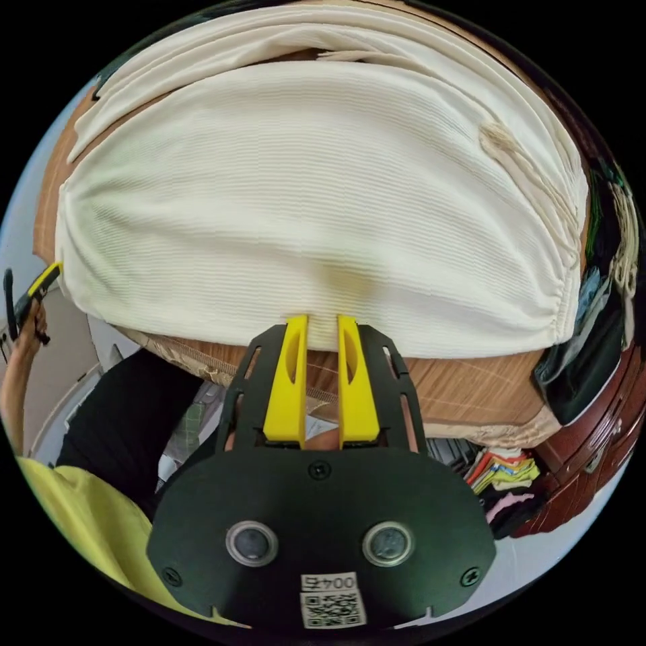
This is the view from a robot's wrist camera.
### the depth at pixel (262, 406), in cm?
7cm, roughly.

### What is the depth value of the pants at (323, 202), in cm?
Approximately 10cm.

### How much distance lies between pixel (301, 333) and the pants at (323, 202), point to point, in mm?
It comes to 82mm.

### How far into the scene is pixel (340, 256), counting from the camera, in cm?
It's 11cm away.

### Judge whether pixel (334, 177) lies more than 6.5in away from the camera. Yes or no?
no

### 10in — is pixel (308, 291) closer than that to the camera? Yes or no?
yes

